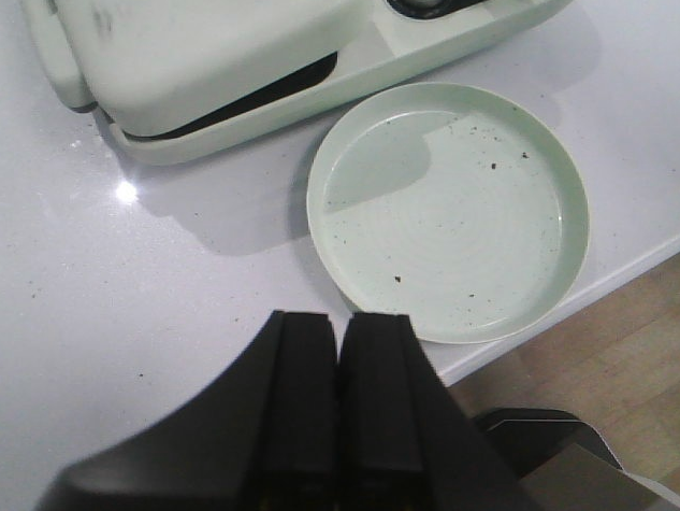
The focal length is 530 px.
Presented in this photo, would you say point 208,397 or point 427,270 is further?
point 427,270

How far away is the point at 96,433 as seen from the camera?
12.37 inches

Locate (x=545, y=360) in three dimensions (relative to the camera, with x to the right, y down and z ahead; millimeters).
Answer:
(422, 216, 1107)

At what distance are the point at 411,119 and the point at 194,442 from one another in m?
0.349

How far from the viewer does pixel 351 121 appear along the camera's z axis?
37.0cm

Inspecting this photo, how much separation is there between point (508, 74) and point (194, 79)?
0.252 m

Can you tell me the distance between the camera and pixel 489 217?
36.6cm

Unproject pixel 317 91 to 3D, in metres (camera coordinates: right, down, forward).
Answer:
(-0.014, -0.102, 0.328)

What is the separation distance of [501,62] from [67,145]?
0.328 m

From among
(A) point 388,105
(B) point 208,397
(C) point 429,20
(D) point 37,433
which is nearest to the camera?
(B) point 208,397

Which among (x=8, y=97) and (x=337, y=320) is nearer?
(x=337, y=320)

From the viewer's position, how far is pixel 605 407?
1081 mm

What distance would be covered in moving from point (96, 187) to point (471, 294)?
0.861 feet

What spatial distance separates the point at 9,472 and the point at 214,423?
0.303 metres

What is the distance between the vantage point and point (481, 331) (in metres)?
0.336

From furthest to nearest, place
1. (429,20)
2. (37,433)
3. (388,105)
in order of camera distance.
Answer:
(388,105), (429,20), (37,433)

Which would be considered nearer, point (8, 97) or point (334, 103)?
point (334, 103)

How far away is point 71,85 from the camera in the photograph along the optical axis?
28.6 centimetres

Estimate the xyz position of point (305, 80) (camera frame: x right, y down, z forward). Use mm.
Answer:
(-21, -108, 324)

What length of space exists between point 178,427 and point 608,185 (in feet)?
1.255

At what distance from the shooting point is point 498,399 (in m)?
1.079

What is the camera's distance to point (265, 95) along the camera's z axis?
317mm

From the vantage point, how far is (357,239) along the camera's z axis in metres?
0.357
